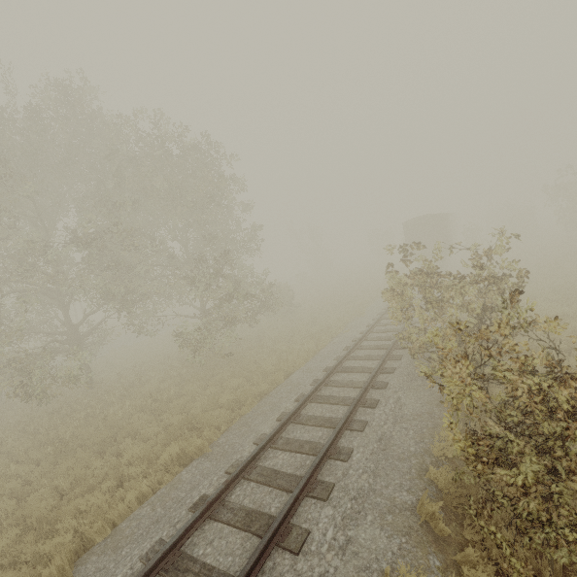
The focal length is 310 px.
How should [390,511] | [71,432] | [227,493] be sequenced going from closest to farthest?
[390,511] < [227,493] < [71,432]

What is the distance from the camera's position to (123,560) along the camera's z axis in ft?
17.4

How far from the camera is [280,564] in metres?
4.55

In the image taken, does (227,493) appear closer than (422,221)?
Yes

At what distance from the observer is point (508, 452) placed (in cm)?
388

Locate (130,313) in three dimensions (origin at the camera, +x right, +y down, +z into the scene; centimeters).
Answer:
(-831, 133, 1624)

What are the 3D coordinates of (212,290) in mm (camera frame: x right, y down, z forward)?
(-3787, 146, 15374)

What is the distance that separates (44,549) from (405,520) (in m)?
7.24

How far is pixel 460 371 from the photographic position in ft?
13.3

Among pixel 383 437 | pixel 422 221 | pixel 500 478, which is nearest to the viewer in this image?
pixel 500 478

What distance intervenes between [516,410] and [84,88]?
19.8 metres

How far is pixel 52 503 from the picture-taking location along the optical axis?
772cm

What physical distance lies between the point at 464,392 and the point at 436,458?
3256mm

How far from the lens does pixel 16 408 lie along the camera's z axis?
16.2 m

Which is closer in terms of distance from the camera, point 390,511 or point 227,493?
point 390,511

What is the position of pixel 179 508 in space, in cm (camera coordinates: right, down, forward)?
(-218, 440, 614)

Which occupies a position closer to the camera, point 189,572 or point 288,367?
point 189,572

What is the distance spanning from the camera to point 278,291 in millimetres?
18774

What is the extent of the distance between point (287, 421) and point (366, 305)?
561 inches

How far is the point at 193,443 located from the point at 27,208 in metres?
14.2

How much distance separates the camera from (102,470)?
28.6ft

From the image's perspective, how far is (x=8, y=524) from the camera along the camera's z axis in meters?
7.08
